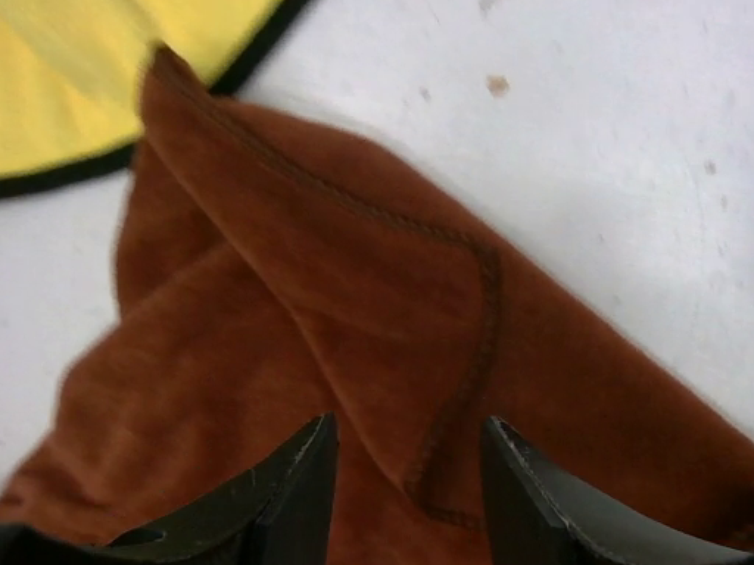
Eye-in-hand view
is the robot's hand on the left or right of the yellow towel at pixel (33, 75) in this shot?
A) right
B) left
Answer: A)
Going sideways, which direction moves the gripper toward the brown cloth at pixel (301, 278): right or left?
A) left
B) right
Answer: A)
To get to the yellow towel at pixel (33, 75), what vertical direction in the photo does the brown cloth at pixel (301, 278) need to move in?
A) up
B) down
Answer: A)
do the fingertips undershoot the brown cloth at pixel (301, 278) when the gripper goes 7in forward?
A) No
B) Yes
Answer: A)
